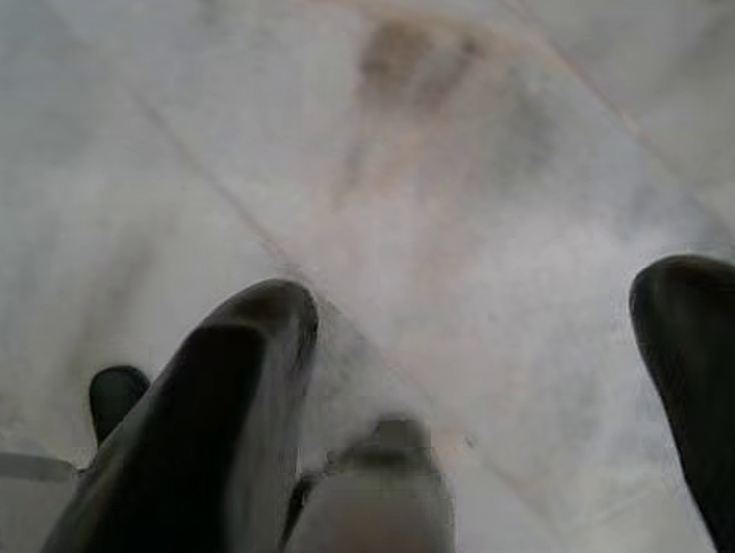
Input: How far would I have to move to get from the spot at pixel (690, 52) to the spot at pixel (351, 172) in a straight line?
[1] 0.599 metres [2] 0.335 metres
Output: [2]
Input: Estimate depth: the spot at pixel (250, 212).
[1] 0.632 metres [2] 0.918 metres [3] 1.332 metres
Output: [1]
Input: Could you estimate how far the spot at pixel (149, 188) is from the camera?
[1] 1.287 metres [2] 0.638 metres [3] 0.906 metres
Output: [2]
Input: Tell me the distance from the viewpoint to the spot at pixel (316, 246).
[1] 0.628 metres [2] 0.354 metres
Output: [1]
